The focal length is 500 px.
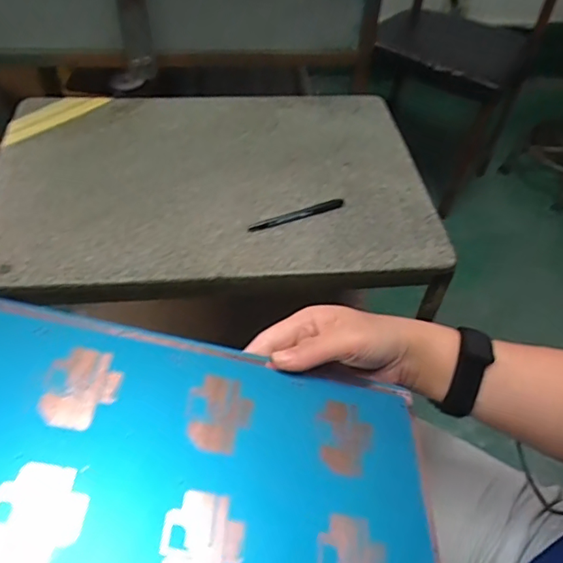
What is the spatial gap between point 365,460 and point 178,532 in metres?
0.13

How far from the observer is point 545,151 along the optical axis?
57.90 inches

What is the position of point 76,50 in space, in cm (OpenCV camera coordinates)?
(-32.4, -36.4, 79.3)

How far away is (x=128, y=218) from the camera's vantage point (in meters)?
0.65

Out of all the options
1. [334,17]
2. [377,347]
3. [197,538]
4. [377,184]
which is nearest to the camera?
[197,538]

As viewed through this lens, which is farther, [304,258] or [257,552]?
[304,258]

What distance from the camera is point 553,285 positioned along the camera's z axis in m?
1.32

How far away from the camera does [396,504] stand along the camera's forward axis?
326mm

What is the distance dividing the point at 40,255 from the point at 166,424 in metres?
0.38

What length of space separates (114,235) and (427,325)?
412mm

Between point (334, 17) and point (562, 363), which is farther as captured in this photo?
point (334, 17)

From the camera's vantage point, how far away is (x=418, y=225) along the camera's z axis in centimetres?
66.1

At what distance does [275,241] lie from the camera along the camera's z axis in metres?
0.63

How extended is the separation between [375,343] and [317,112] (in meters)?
0.55

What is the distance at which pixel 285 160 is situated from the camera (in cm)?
75.0

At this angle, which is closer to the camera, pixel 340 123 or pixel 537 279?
pixel 340 123

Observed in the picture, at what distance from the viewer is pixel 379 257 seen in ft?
2.04

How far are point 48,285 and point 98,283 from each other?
5.5 cm

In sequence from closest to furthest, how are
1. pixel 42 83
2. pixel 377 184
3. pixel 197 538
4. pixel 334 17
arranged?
pixel 197 538, pixel 377 184, pixel 334 17, pixel 42 83

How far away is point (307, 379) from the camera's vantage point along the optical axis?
36.4 cm

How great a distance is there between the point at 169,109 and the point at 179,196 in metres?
0.22

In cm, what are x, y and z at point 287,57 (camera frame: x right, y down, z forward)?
(0.9, -37.6, 84.2)

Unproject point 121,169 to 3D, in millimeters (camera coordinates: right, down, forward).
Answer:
(-230, -161, 721)
